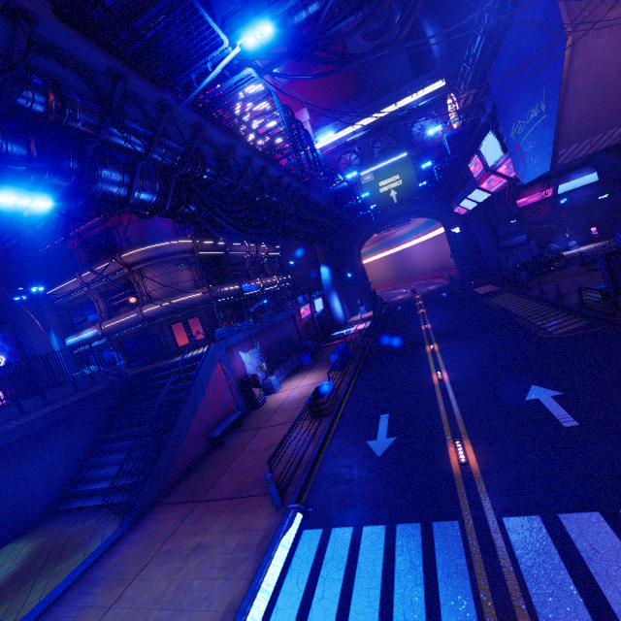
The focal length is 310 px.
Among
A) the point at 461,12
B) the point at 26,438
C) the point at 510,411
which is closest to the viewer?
the point at 510,411

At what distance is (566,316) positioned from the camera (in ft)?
56.3

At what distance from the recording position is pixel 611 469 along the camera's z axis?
276 inches

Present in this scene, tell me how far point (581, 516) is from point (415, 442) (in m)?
4.67

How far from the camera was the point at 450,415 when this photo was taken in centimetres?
1138

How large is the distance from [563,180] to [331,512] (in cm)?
4523

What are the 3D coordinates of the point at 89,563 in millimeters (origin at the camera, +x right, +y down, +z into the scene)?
(-6765, 7746, 9516)

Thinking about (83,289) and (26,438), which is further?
(83,289)

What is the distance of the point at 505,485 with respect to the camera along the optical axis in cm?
755

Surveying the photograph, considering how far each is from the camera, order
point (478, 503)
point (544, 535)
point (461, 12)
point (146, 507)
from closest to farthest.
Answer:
1. point (544, 535)
2. point (478, 503)
3. point (146, 507)
4. point (461, 12)

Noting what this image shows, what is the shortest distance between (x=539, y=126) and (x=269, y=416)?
60.9 feet

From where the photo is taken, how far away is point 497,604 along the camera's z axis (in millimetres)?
5250

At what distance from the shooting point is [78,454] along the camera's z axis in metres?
15.7

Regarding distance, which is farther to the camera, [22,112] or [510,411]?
[510,411]

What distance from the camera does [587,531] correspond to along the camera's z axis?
232 inches

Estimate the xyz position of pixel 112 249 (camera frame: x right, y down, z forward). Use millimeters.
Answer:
(-17055, -5212, 26688)

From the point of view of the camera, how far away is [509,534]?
635cm

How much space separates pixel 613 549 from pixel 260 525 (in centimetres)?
776

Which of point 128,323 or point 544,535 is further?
point 128,323

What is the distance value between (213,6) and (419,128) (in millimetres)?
39650

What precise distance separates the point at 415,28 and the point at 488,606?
2671 inches

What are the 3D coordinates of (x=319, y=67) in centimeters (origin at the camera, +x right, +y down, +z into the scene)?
(150, -3961, 5059)

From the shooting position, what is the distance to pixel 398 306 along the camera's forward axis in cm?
4197
